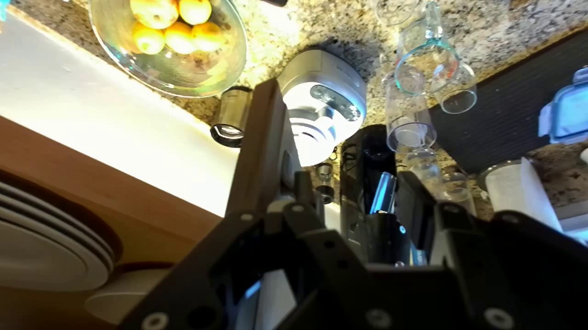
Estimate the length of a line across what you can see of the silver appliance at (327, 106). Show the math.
Physical size ≈ 21.6 cm
Edge pixels: (312, 49), (338, 144)
Size in the image = √((338 - 312)² + (144 - 49)²) = 98 px
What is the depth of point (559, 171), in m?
1.025
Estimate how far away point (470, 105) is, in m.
0.715
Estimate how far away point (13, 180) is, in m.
0.285
